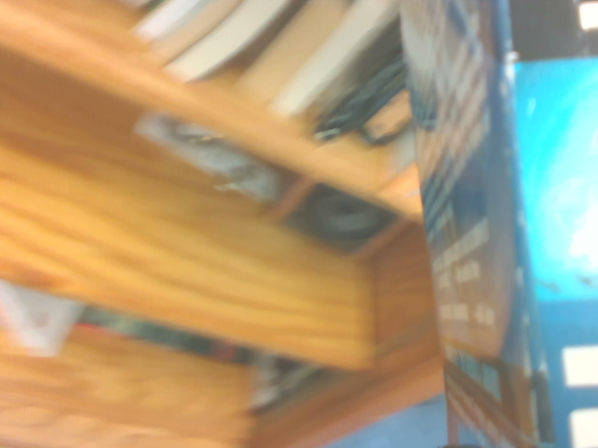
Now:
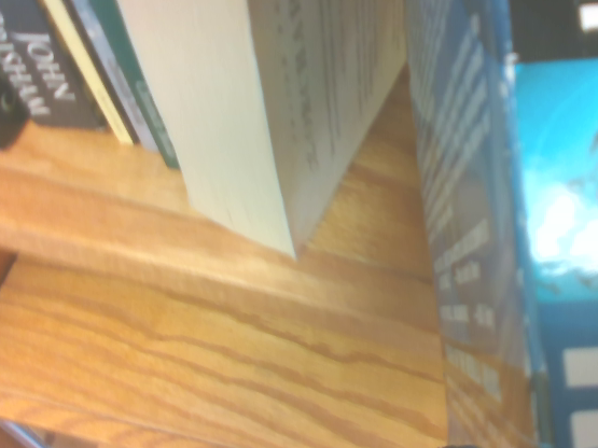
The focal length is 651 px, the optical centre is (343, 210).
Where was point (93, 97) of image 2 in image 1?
out of view
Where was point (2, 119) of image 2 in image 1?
out of view
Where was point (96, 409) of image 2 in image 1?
out of view
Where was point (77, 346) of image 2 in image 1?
out of view
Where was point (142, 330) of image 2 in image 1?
out of view
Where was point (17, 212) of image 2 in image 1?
out of view
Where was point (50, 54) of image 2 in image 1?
out of view
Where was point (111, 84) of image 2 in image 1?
out of view
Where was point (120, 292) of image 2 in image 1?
out of view
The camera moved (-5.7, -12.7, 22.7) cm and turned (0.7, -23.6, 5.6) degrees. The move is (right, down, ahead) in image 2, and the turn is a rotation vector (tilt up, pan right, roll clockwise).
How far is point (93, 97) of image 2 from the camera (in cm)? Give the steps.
In image 1: out of view, so can't triangulate
Depth ≈ 21.6 cm
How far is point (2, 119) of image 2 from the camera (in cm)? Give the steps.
In image 1: out of view, so can't triangulate
Depth ≈ 21.9 cm
